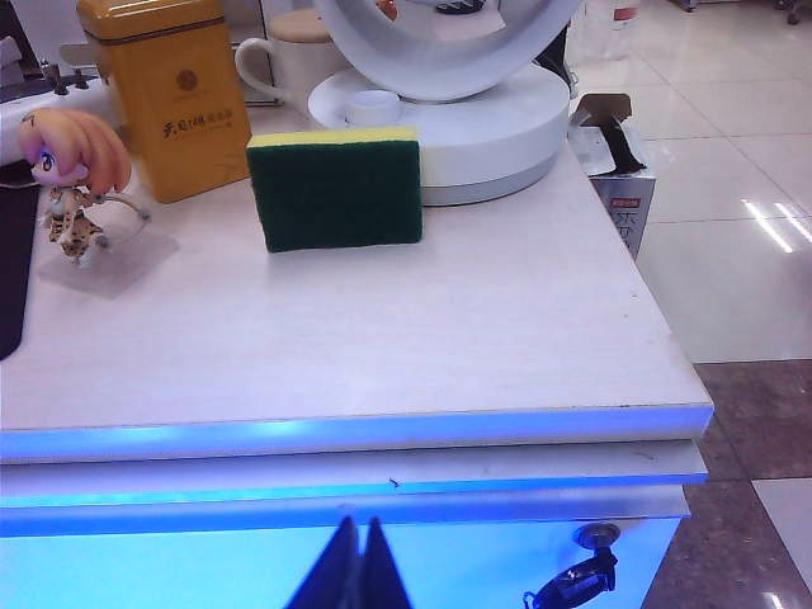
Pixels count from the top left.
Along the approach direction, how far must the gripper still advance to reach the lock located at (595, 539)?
around 13 cm
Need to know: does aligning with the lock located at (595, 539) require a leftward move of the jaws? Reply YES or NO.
NO
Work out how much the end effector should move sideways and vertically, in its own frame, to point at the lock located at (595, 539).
right: 10 cm / down: 18 cm
